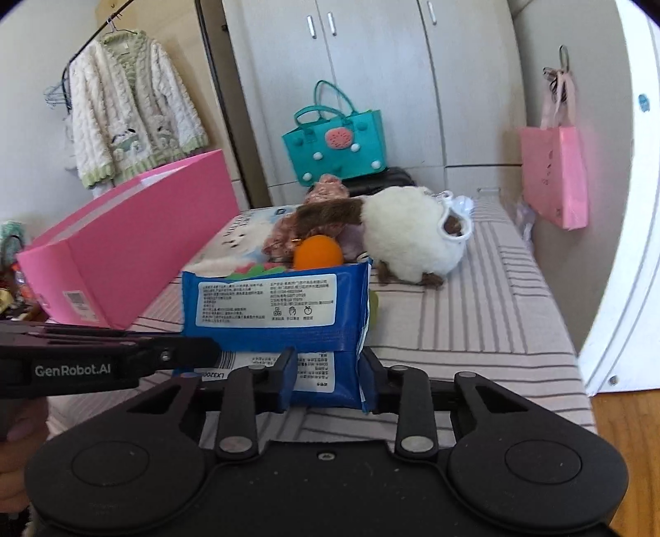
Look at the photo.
The estimated distance from the surface at x=520, y=243 to the surface at x=435, y=167 is 89.8 cm.
The z-distance from the camera to the surface at x=366, y=422 is 14.7 cm.
From where the picture was taken, the surface at x=520, y=243 is about 25.8 cm away.
From the camera's viewpoint, the farther of the surface at x=273, y=74 and the surface at x=263, y=212 is the surface at x=273, y=74.
The camera sees the surface at x=484, y=148 at a depth of 94.4 cm.
From the look of it, the surface at x=467, y=166 is 100.2 cm from the camera.
The segment joining the surface at x=366, y=422 and the surface at x=467, y=166 has a length of 112.2 cm.
The surface at x=435, y=167 is at a depth of 103.2 cm.
